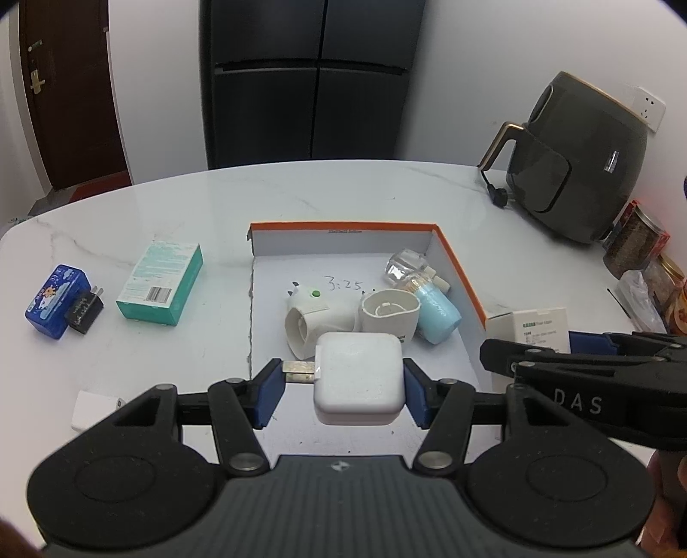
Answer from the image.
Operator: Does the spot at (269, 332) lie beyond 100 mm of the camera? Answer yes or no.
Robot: Yes.
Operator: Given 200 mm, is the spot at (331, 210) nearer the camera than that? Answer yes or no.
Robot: No.
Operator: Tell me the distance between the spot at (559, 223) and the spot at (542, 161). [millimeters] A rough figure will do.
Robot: 119
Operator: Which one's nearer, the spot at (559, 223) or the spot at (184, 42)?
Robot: spot at (559, 223)
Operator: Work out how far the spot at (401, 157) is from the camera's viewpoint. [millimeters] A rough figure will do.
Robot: 1479
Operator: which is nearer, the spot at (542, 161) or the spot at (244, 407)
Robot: spot at (244, 407)
